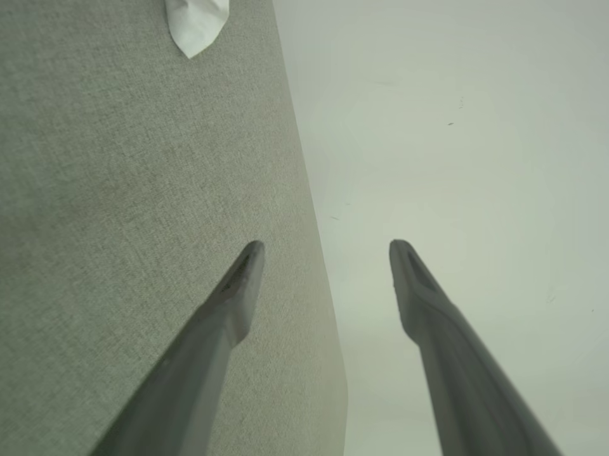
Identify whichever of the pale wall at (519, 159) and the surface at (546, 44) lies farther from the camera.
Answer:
The pale wall at (519, 159) is deeper.
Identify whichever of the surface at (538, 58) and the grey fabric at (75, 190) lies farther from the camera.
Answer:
The surface at (538, 58) is deeper.
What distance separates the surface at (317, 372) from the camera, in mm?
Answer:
Roughly 417 mm.
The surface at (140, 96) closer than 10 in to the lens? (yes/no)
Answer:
yes
